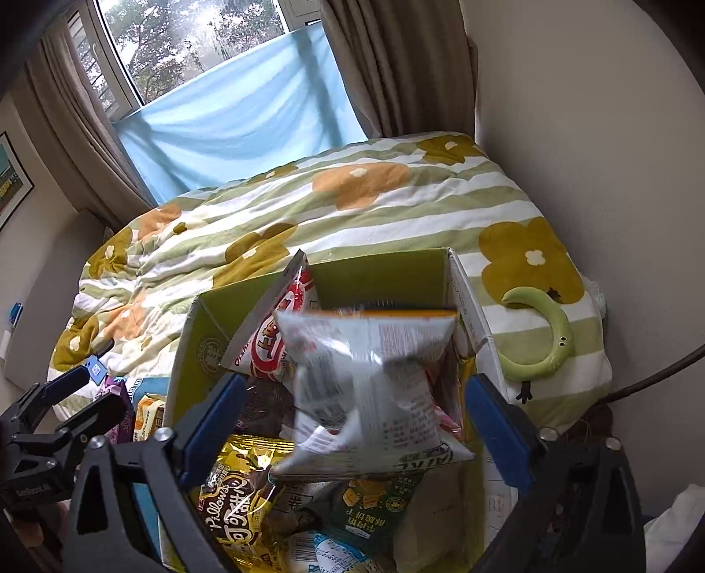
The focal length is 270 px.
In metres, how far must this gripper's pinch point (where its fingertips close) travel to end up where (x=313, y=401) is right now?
0.029

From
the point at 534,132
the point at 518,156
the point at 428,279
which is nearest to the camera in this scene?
the point at 428,279

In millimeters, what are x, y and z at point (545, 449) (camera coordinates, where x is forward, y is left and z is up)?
(57, -58, -45)

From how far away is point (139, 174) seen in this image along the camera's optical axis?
3.288 ft

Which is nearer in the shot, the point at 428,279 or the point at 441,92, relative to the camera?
the point at 428,279

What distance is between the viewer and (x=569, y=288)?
1.411ft

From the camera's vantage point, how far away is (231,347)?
202 mm

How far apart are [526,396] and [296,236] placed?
650 millimetres

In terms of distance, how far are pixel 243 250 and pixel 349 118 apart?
2.781 feet

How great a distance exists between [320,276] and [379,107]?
102.9cm

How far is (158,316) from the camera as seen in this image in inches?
27.50

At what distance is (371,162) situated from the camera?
30.08 inches

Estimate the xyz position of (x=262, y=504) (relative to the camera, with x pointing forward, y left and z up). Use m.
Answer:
(0.125, 0.057, -0.126)

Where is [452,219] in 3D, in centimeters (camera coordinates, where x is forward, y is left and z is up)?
(60.9, -24.1, 20.0)

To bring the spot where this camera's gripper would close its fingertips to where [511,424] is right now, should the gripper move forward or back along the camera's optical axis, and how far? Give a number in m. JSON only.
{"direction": "back", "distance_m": 0.057}

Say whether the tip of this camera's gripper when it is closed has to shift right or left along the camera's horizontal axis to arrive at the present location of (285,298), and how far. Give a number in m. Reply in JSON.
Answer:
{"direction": "left", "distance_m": 0.051}

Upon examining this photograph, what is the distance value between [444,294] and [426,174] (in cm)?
61.3

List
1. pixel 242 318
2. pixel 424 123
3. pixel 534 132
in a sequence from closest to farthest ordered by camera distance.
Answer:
pixel 242 318
pixel 534 132
pixel 424 123

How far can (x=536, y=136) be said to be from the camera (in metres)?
0.562

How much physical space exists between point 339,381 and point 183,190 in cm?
157.8

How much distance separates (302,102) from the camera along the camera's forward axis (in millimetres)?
975

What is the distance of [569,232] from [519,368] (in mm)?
491

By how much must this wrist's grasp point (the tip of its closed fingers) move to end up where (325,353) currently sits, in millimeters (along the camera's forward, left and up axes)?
(6, 16, 10)

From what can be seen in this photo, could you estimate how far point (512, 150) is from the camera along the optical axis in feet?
2.394

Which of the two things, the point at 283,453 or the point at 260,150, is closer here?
the point at 283,453

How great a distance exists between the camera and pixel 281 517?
146 millimetres

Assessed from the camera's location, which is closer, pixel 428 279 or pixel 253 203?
pixel 428 279
